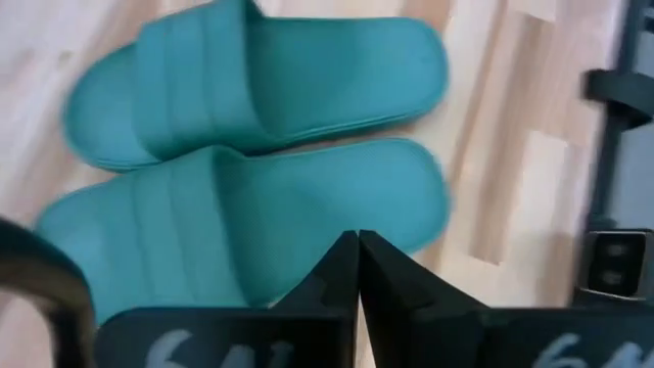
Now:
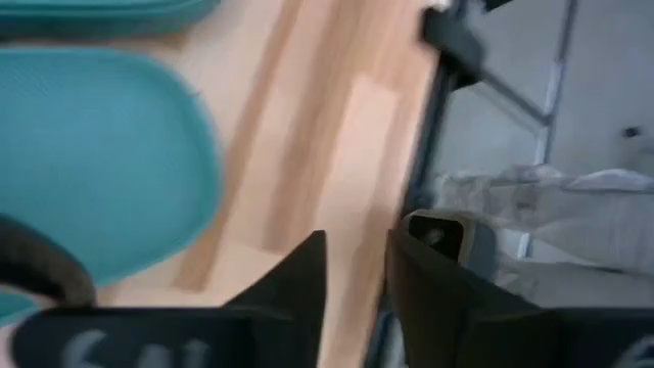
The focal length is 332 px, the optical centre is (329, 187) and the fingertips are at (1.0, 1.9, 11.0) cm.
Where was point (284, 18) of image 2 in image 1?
[474, 100]
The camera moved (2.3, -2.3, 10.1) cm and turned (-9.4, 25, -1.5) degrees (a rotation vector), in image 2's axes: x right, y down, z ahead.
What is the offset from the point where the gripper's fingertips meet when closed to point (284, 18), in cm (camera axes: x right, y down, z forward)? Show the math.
Same point in image 1: (474, 100)
Lens distortion: small
With the camera's turn undone = (474, 100) rotated by (9.4, -25, 1.5) degrees = (327, 51)
Disparity in x = 327 − 284 = 43 px
Pixels from centre = 327 − 329 = -2 px
Depth = (focal length × move right − pixels from centre × move ahead) / disparity = (332 × 2.3 − (-2) × 10.1) / 43 = (763.6 − (-20.2)) / 43 = 783.8 / 43 = 18.2 cm
Right of the camera = (x − centre x) × depth / focal length = (284 − 329) × 18.2 / 332 = -2.5 cm
Down from the camera = (y − centre y) × depth / focal length = (18 − 187) × 18.2 / 332 = -9.3 cm
Offset = (right, down, depth) − fingertips = (-2.5, -9.3, 18.2) − (1.0, 1.9, 11.0) = (-3.5, -11.2, 7.2) cm
Is that point where the fingertips would close? no
